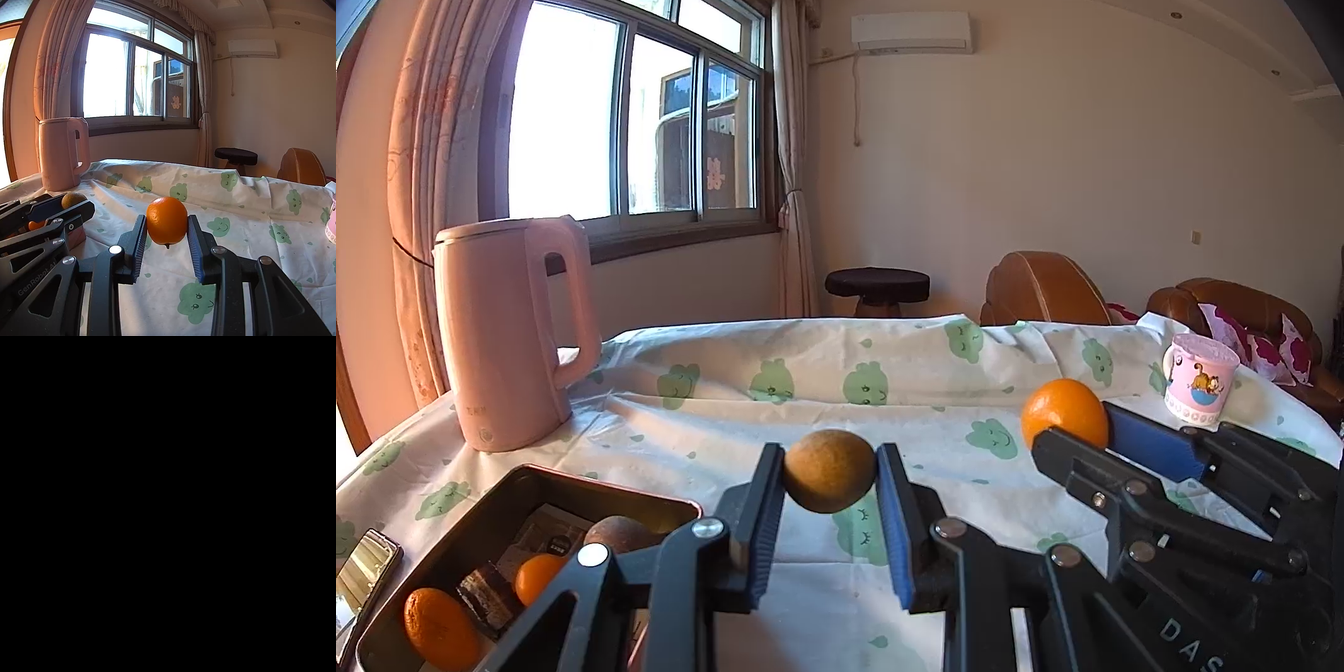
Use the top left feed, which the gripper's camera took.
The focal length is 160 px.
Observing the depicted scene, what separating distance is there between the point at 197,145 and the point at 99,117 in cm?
156.3

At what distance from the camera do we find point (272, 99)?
1.776 metres

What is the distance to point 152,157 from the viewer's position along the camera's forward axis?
1726 millimetres

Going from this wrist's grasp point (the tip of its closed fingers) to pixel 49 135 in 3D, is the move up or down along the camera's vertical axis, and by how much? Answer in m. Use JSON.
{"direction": "up", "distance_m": 0.141}

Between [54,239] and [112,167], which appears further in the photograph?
[112,167]

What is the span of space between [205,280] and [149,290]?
0.420ft

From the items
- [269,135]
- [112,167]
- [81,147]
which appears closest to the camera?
[81,147]

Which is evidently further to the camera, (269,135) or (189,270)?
(269,135)

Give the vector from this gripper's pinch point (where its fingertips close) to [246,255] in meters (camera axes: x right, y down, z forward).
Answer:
(0.120, 0.084, 0.064)

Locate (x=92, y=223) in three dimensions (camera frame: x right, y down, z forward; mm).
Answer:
(-144, 103, 265)

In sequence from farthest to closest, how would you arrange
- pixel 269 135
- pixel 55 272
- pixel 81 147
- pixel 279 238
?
pixel 269 135 → pixel 81 147 → pixel 279 238 → pixel 55 272

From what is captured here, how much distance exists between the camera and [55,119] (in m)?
0.343

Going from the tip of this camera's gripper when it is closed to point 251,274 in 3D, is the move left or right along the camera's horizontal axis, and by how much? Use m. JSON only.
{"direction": "right", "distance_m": 0.043}

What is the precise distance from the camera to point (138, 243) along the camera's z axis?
0.276ft

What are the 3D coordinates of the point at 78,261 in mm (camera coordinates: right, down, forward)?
(-49, 51, 66)

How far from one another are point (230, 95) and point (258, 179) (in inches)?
90.90

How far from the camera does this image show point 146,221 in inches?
4.49

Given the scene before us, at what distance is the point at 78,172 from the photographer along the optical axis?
418 mm

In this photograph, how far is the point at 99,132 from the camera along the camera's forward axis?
1.197 m

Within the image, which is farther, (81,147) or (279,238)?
(81,147)

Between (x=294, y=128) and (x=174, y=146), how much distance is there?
5.736 feet

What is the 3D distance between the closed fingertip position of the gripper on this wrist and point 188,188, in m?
0.243

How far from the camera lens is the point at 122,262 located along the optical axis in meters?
0.069

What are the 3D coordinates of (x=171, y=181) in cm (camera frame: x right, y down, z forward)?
(0.7, 3.3, 38.8)

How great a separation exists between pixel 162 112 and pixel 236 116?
1.192 m

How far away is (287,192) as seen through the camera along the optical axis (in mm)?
294

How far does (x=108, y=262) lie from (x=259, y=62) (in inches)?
108.34
